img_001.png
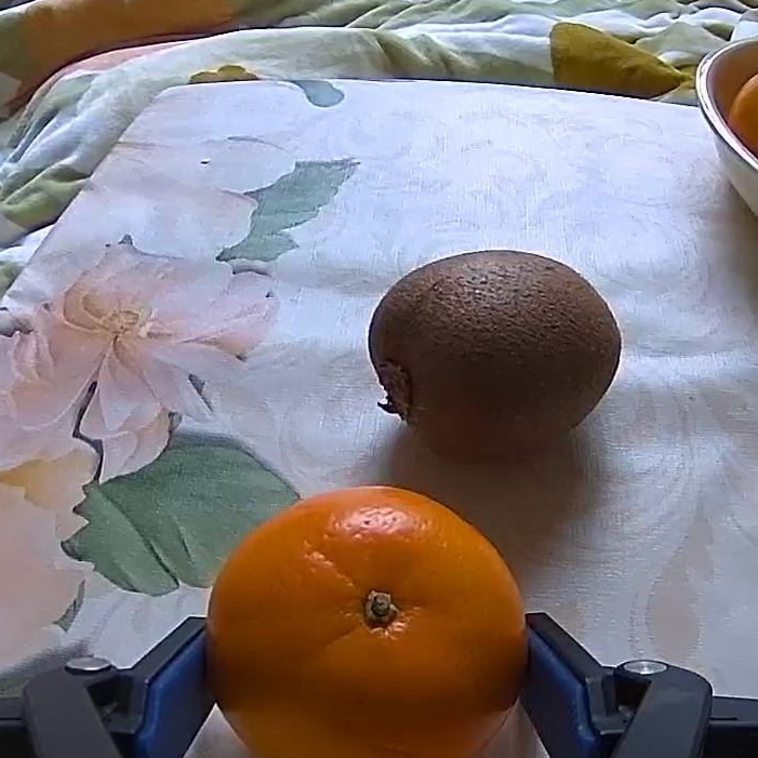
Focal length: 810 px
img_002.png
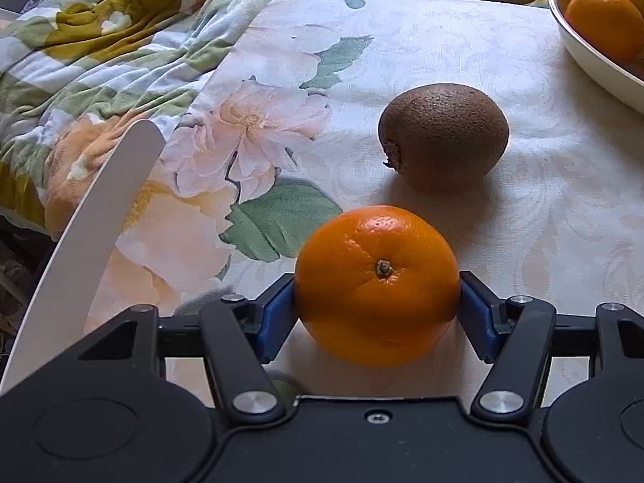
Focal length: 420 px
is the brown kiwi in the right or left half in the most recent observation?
right
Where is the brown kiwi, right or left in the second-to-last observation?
right
